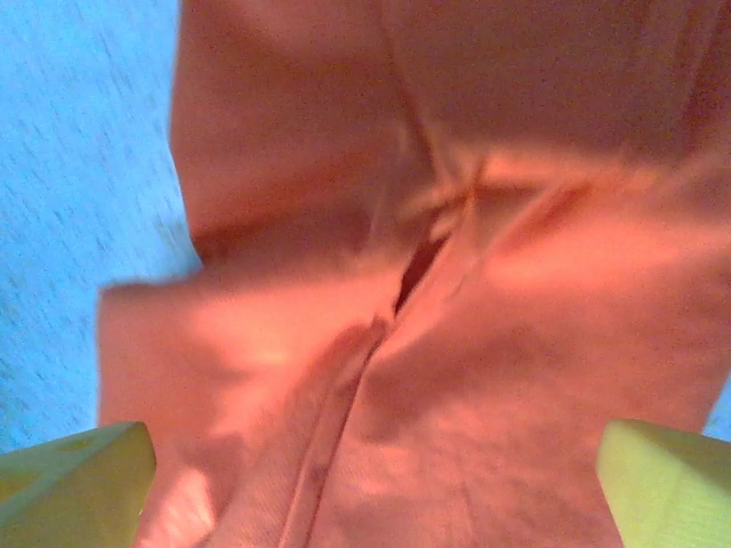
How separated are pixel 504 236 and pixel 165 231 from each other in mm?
144

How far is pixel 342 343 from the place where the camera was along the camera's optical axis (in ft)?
0.577

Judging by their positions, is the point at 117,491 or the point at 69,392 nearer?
the point at 117,491

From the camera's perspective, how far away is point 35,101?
21.2 cm

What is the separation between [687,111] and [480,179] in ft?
0.210

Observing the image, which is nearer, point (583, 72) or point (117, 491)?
point (117, 491)

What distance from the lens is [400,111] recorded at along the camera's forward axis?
0.161m

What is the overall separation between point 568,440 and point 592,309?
0.047 meters

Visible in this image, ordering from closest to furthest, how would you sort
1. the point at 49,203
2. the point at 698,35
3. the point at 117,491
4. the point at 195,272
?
the point at 117,491 < the point at 698,35 < the point at 195,272 < the point at 49,203

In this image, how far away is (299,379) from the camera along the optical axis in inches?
7.26

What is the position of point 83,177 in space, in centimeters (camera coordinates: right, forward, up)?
(-13.3, 20.8, 4.8)

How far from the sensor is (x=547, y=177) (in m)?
0.146

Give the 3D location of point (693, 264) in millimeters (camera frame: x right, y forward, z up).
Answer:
(103, 139, 5)

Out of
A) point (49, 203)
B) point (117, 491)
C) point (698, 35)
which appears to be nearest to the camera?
point (117, 491)

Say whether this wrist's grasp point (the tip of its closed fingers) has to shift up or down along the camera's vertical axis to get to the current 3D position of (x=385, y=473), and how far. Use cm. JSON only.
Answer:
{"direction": "down", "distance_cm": 4.3}

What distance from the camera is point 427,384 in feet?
0.554

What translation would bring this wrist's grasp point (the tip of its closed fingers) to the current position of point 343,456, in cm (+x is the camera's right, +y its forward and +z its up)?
(-1.1, 8.9, -3.8)

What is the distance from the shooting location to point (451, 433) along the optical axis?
0.552ft

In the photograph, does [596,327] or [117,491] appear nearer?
[117,491]

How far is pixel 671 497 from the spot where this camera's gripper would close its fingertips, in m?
0.053

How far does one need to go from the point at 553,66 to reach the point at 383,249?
8.2 centimetres

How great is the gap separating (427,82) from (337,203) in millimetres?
54

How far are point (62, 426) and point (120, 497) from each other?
0.187 metres

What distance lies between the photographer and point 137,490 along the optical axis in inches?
3.49

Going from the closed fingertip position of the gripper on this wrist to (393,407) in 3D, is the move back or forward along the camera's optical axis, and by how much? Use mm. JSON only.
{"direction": "forward", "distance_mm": 81}

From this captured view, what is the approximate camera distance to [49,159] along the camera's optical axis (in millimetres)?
213

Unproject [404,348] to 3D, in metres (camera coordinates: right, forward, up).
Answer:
(0.014, 0.170, -0.027)
